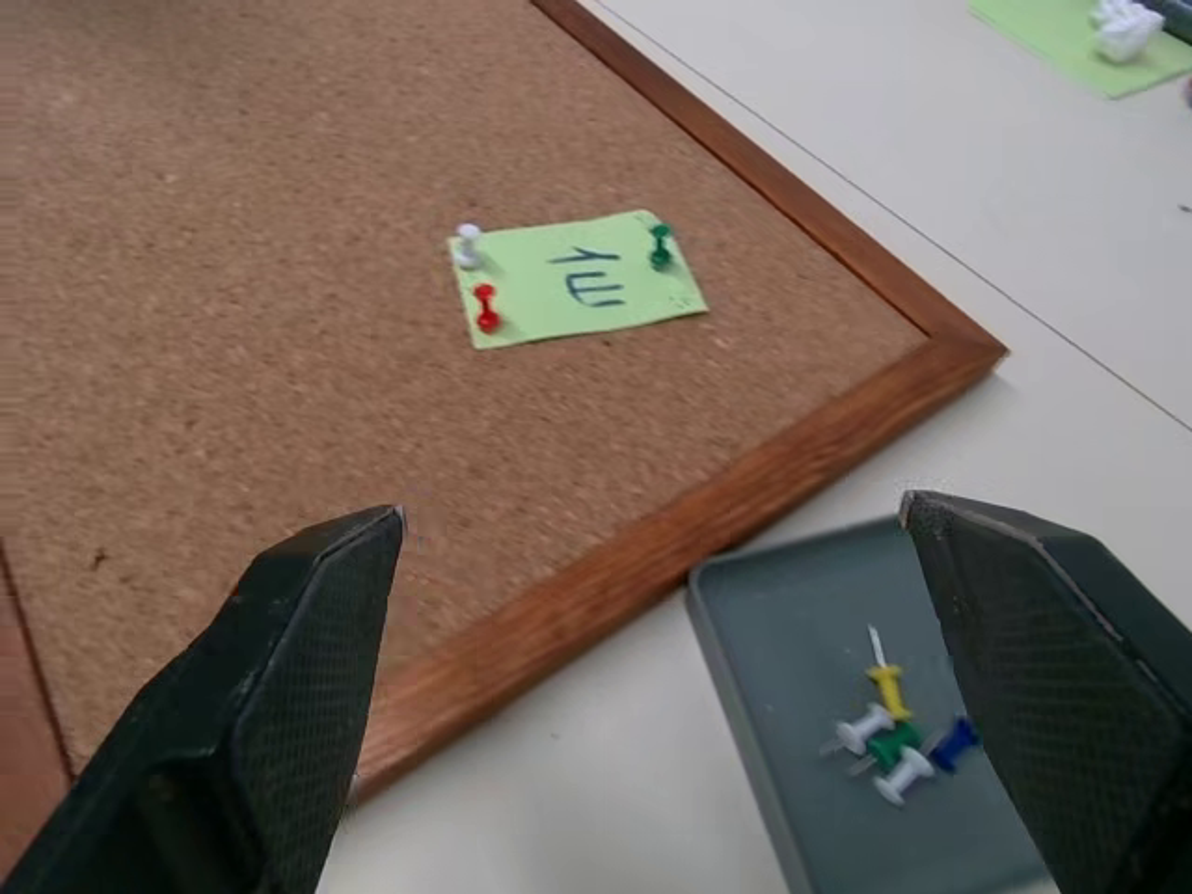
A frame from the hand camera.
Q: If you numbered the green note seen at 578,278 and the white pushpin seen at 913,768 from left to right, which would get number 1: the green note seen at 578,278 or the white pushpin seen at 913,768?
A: The green note
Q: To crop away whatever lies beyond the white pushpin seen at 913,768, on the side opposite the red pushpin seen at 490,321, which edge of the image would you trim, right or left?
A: Right
